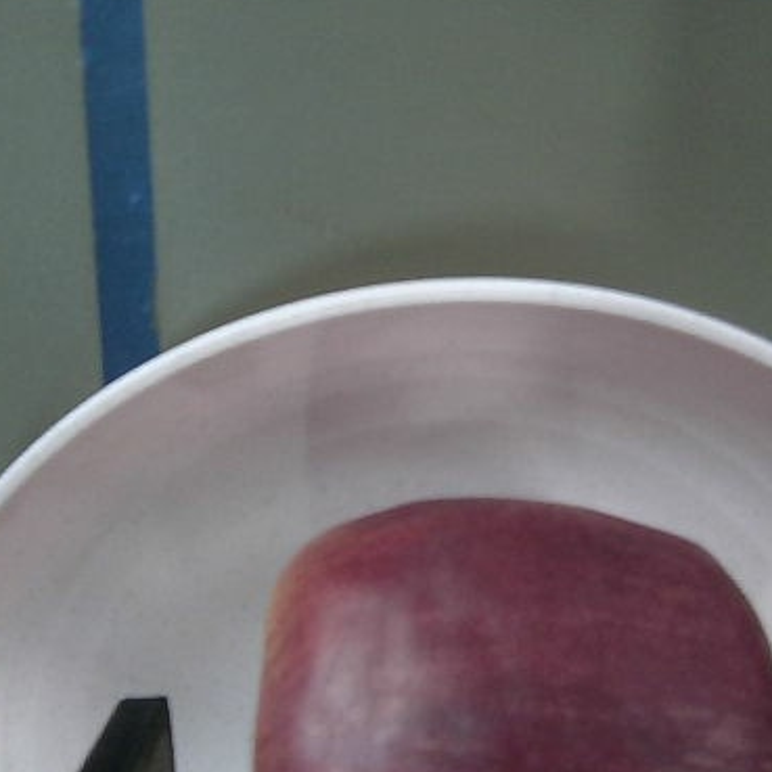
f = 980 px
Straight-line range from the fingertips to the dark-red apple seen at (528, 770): 2.2 inches.
